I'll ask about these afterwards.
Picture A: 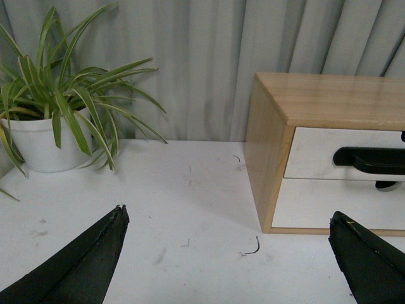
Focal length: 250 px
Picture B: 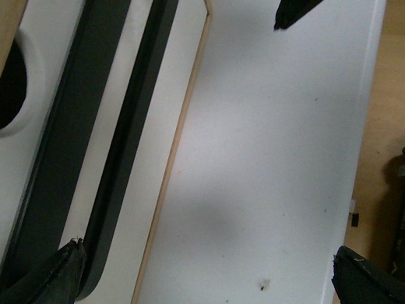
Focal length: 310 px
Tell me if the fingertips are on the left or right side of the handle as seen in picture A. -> Left.
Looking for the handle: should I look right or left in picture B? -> Left.
